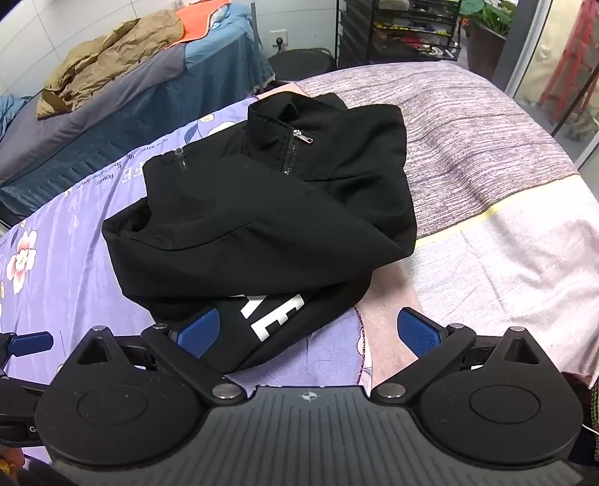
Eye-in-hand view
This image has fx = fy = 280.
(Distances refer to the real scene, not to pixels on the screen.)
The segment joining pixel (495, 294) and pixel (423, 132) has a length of 26.6 cm.
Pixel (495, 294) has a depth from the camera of 27.5 cm.
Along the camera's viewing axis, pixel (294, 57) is 104.5 cm out.
